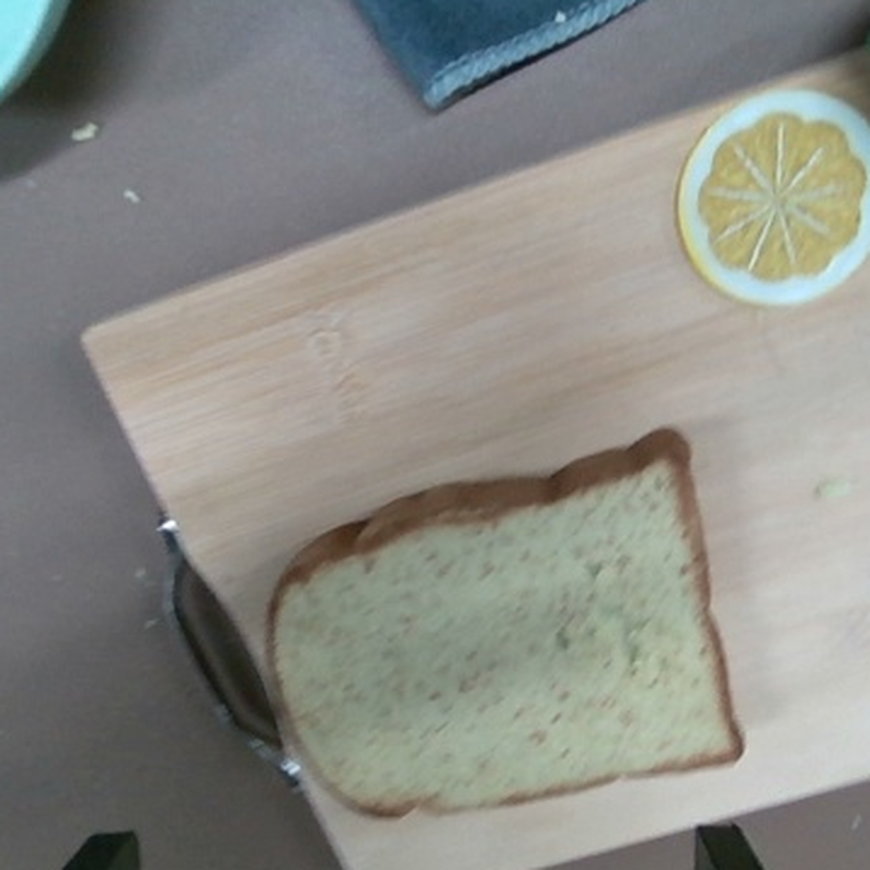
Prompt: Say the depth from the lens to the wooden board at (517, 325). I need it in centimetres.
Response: 27.8 cm.

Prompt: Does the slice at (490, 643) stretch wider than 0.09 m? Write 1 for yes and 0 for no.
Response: 1

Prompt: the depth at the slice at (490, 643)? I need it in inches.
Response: 11.8 in.

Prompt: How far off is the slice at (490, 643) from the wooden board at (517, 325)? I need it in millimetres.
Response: 100 mm.

